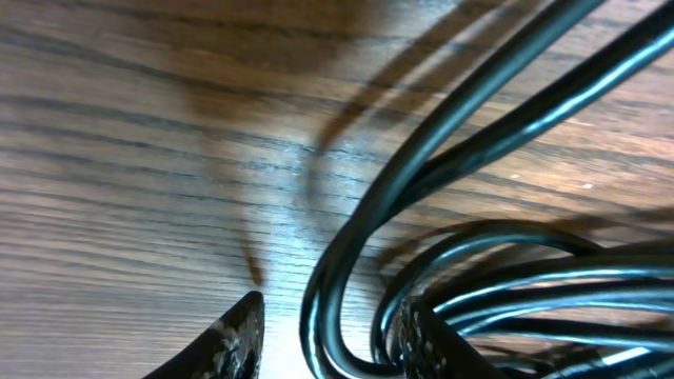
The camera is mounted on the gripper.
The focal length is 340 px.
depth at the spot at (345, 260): 3.2 inches
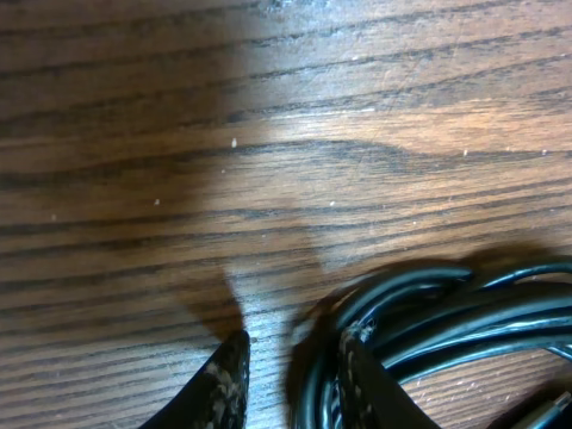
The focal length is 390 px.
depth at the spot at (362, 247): 3.7 inches
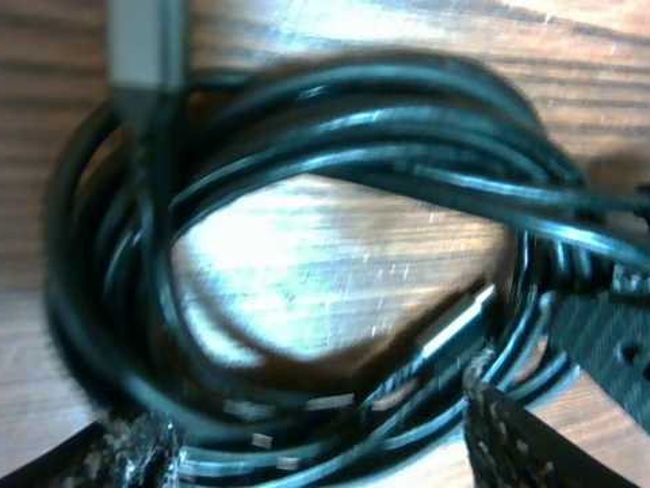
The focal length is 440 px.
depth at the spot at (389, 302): 4.8 inches
